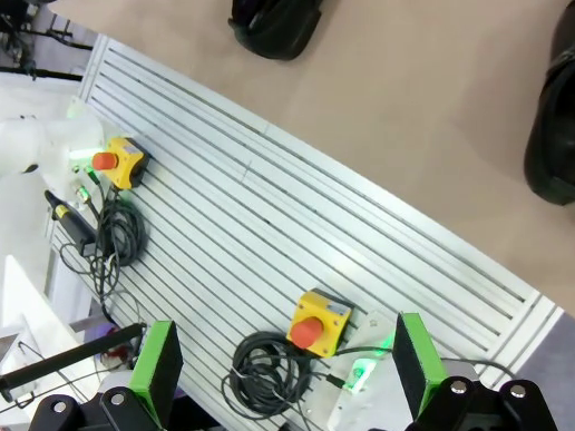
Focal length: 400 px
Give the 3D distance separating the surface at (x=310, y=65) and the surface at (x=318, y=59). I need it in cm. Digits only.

1.2

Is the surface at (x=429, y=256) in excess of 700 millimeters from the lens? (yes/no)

No

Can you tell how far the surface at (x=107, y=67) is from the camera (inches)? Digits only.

31.9

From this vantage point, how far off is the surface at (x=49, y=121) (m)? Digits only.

0.721

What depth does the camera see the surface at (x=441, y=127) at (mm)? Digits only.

393

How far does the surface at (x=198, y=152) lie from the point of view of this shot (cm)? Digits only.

71.1

